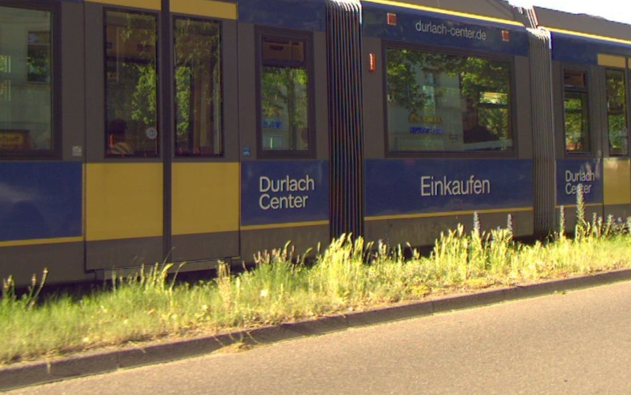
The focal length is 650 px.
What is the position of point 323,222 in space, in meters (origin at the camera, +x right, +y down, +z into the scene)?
(0.06, 0.25, 6.95)

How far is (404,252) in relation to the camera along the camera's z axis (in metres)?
6.74

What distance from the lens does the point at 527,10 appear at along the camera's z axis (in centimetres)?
939

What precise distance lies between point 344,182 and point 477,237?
116 inches

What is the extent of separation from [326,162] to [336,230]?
0.68 meters

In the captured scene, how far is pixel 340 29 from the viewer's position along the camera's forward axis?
22.9 feet

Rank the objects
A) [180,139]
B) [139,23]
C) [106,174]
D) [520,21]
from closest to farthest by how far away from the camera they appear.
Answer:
1. [106,174]
2. [180,139]
3. [139,23]
4. [520,21]

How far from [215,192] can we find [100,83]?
1475mm

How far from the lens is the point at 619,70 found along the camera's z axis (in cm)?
1070

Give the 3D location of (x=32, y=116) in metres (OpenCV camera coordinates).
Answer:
(-2.25, -0.61, 4.92)

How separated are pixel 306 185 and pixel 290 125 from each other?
0.62m

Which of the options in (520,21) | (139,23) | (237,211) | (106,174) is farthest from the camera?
(520,21)

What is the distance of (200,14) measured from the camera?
232 inches

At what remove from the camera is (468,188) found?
835 centimetres

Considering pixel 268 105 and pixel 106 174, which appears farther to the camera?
pixel 268 105

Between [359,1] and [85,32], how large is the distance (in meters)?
3.22

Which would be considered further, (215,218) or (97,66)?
(215,218)

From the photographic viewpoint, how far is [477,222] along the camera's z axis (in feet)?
27.9

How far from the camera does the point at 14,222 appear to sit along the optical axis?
16.1ft

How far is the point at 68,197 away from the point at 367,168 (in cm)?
337

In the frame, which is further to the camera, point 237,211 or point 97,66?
point 237,211

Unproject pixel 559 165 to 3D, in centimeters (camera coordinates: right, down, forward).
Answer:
(325, -44, 952)

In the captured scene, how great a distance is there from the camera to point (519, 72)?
906cm
